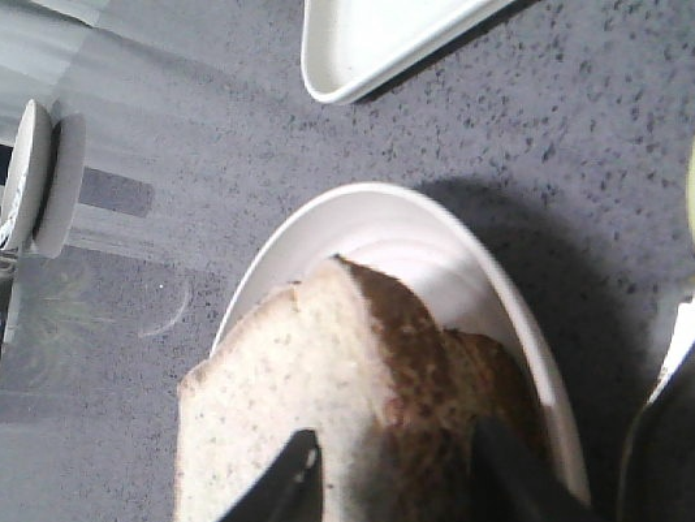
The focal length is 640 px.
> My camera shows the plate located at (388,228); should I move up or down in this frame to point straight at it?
up
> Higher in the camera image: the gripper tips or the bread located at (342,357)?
the bread located at (342,357)
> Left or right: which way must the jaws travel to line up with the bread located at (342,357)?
left
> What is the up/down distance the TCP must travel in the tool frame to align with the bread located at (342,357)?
1.1 centimeters up
